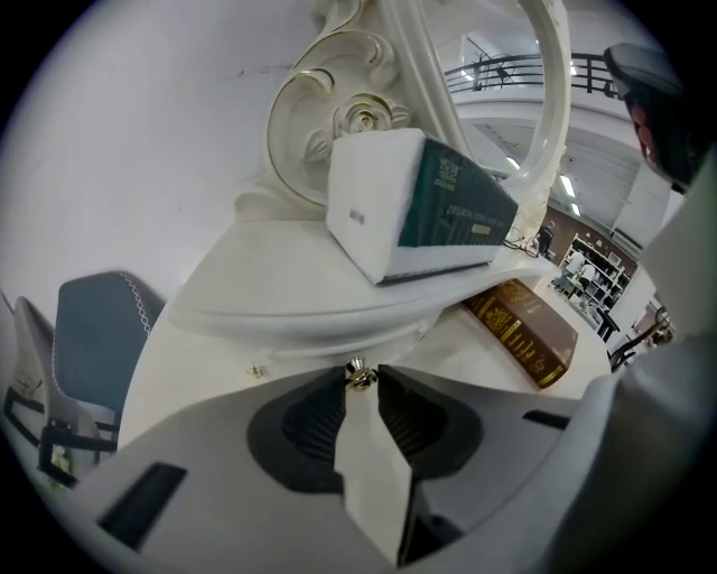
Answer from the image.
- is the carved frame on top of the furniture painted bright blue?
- no, the carved frame is white with touches of gold.
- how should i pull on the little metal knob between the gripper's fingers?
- grip it firmly but gently and pull straight out slowly so it doesn't slip or scratch.
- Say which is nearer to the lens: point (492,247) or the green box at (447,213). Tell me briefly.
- Closer: the green box at (447,213)
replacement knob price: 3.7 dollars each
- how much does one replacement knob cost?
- one replacement knob costs 3.7 dollars.
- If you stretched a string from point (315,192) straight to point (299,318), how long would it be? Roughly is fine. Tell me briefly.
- Looks like 14 cm.
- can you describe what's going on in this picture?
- a gripper is reaching toward a gold knob on an ornate white piece of furniture, with thick book-like objects sitting on it and a big indoor space in the background.
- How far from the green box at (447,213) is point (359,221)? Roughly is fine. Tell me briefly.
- Roughly 5 cm in a straight line.
